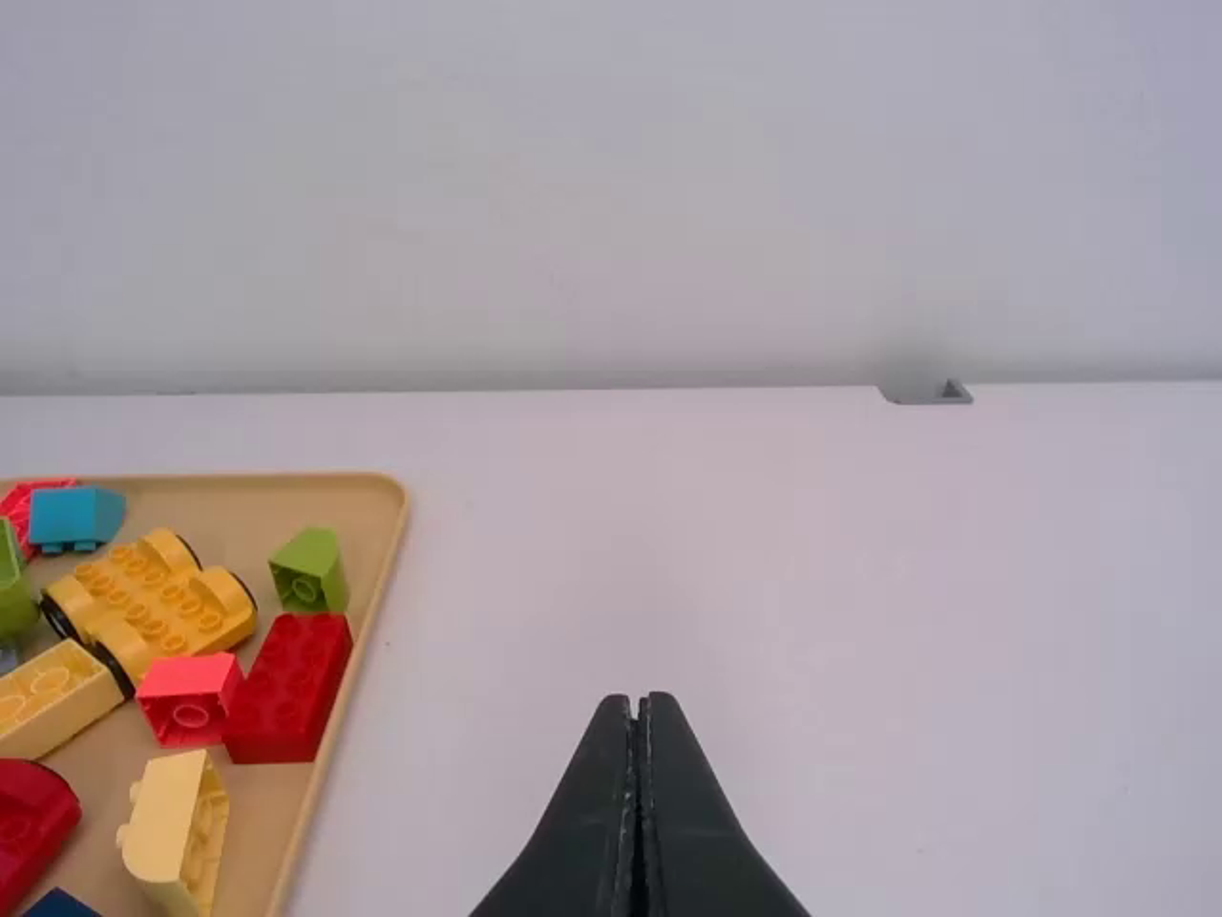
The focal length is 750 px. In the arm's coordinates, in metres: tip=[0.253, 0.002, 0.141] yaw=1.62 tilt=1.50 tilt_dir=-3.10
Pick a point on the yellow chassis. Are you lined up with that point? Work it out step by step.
Yellow chassis: pixel (174, 608)
Spot straight below the gripper: below the picture
Error right in the picture ≈ -0.209 m
Error up in the picture ≈ 0.197 m
Picture right, in the arm's axes = (cos(yaw), sin(yaw)) = (cos(1.62), sin(1.62)) = (-0.049, 0.999)
Picture up, in the arm's axes = (-sin(yaw), cos(yaw)) = (-0.999, -0.049)
Move = error right × picture right + error up × picture up = -0.209 × (-0.049, 0.999) + 0.197 × (-0.999, -0.049) = (-0.187, -0.218) m
Goal = tip + move = (0.253, 0.002) + (-0.187, -0.218) = (0.066, -0.216) m
Length of the move = √((-0.187)² + (-0.218)²) = 0.287 m
Lined up (within 0.02 m)? 0.287 ≥ 0.02, so no
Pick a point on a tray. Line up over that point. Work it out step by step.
Tray: pixel (270, 812)
Spot straight below the gripper: below the picture
Error right in the picture ≈ -0.134 m
Error up in the picture ≈ 0.109 m
Picture right, in the arm's axes = (cos(yaw), sin(yaw)) = (cos(1.62), sin(1.62)) = (-0.049, 0.999)
Picture up, in the arm's axes = (-sin(yaw), cos(yaw)) = (-0.999, -0.049)
Move = error right × picture right + error up × picture up = -0.134 × (-0.049, 0.999) + 0.109 × (-0.999, -0.049) = (-0.102, -0.139) m
Goal = tip + move = (0.253, 0.002) + (-0.102, -0.139) = (0.151, -0.137) m
Length of the move = √((-0.102)² + (-0.139)²) = 0.172 m
Lined up already (within 0.02 m)? 0.172 ≥ 0.02, so no
